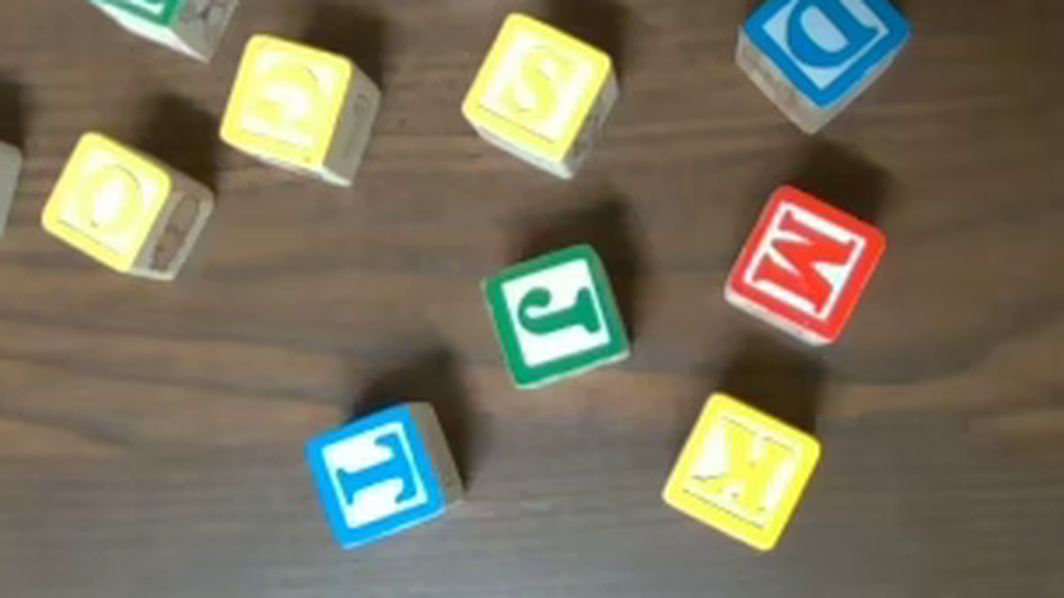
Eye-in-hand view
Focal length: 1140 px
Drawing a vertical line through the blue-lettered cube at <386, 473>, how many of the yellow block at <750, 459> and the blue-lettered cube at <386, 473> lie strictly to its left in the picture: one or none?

none

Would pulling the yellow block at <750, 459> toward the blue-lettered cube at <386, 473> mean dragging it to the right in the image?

no

